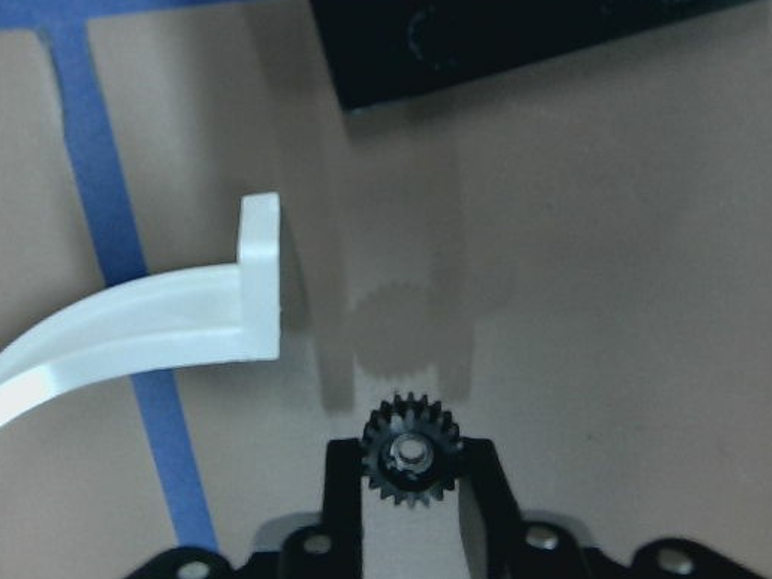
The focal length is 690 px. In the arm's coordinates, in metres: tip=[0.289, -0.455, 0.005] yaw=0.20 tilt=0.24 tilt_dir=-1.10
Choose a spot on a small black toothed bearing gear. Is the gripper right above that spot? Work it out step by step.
Small black toothed bearing gear: pixel (413, 439)
Where the gripper would land: (409, 481)
Gap right in the picture ≈ 0.000 m
Gap up in the picture ≈ 0.016 m
Picture right, in the arm's axes = (cos(yaw), sin(yaw)) = (cos(0.20), sin(0.20)) = (0.980, 0.199)
Picture up, in the arm's axes = (-sin(yaw), cos(yaw)) = (-0.199, 0.980)
Move = gap right × picture right + gap up × picture up = 0.000 × (0.980, 0.199) + 0.016 × (-0.199, 0.980) = (-0.003, 0.016) m
New position = tip + move = (0.289, -0.455) + (-0.003, 0.016) = (0.286, -0.439) m
Distance to move = √((-0.003)² + 0.016²) = 0.016 m
Lined up (within 0.02 m)? 0.016 < 0.02, so yes
